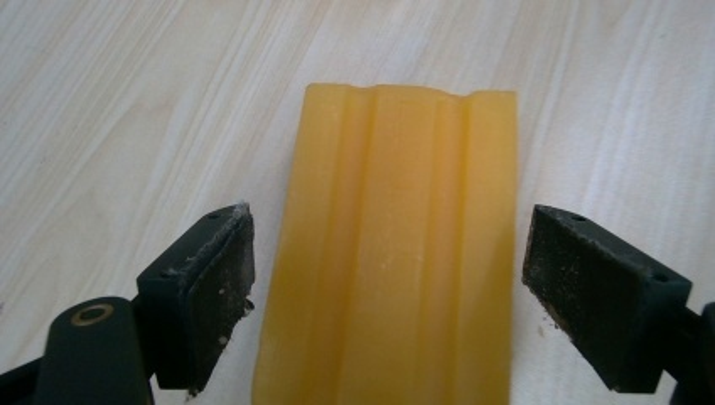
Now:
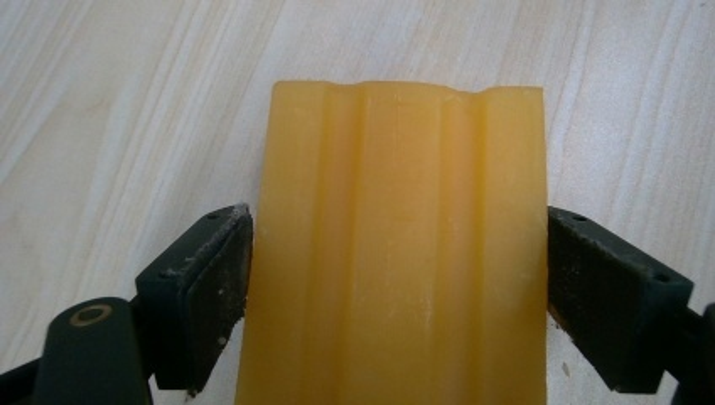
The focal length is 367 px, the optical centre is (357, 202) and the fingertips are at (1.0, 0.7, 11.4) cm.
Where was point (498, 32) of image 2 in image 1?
[490, 55]
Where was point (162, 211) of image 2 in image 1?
[209, 190]
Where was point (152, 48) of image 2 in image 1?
[210, 62]
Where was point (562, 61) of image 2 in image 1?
[543, 79]
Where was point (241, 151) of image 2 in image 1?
[276, 144]
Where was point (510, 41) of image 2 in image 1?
[500, 62]
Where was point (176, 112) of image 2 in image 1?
[225, 112]
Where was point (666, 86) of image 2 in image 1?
[631, 100]
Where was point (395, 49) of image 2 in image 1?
[405, 67]
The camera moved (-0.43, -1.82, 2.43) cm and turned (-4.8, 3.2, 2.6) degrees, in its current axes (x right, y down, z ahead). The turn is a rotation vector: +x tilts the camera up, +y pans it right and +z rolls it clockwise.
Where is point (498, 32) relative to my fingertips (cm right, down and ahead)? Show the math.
Match in image 1: (490, 55)
Lens distortion: small
With the camera's turn undone = (490, 55) rotated by (4.8, -3.2, -2.6) degrees = (464, 15)
Shift in x = 464 − 498 = -34 px
Pixels from centre = 464 − 357 = 107 px
Depth = (focal length × move right − pixels from centre × move ahead) ÷ shift = (367 × (-0.43) − 107 × 2.43) ÷ (-34) = (-157.81 − 260.01) ÷ (-34) = -417.82 ÷ (-34) = 12.3 cm
Right of the camera = (x − centre x) × depth ÷ focal length = (498 − 357) × 12.3 ÷ 367 = 4.7 cm
Down from the camera = (y − centre y) × depth ÷ focal length = (32 − 202) × 12.3 ÷ 367 = -5.7 cm
Offset = (right, down, depth) − fingertips = (4.7, -5.7, 12.3) − (1.0, 0.7, 11.4) = (3.7, -6.4, 0.9) cm
If I closed now, would that point be between the fingertips? no
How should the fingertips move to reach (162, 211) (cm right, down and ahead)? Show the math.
Match in image 1: (209, 190)
Lens distortion: small
With the camera's turn undone = (209, 190) rotated by (4.8, -3.2, -2.6) degrees = (183, 166)
Shift in y = 166 − 211 = -45 px
Pixels from centre = 166 − 202 = -36 px
Depth = (focal length × move down − pixels from centre × move ahead) ÷ shift = (367 × (-1.82) − (-36) × 2.43) ÷ (-45) = (-667.94 − (-87.48)) ÷ (-45) = -580.46 ÷ (-45) = 12.9 cm
Right of the camera = (x − centre x) × depth ÷ focal length = (162 − 357) × 12.9 ÷ 367 = -6.9 cm
Down from the camera = (y − centre y) × depth ÷ focal length = (211 − 202) × 12.9 ÷ 367 = 0.3 cm
Offset = (right, down, depth) − fingertips = (-6.9, 0.3, 12.9) − (1.0, 0.7, 11.4) = (-7.9, -0.4, 1.5) cm
If I closed now, would that point be between the fingertips? no
